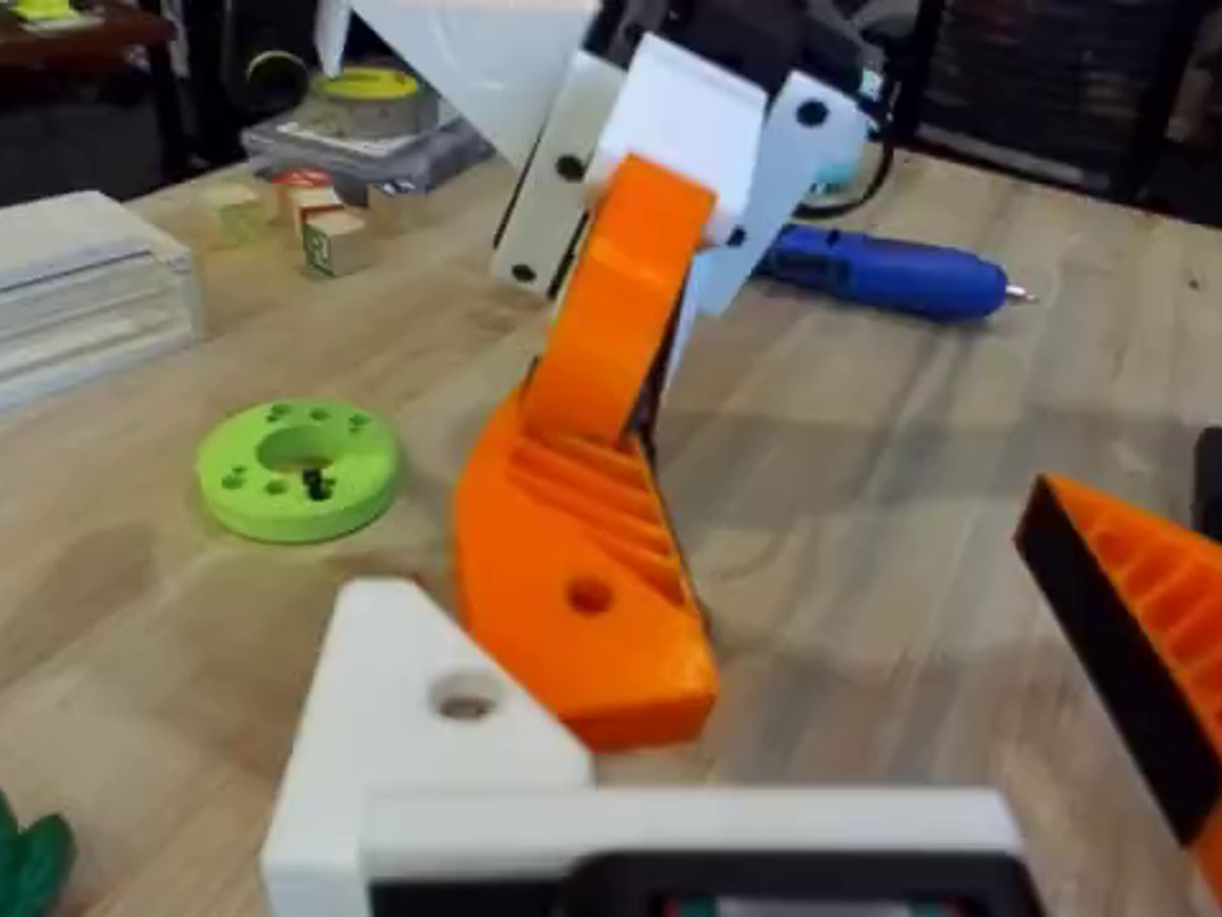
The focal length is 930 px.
Q: Can you estimate how wide the lime-green disc actually is, in inches?
A: 3.4 in
Q: Say the depth of the lime-green disc. (in inches)
A: 17.3 in
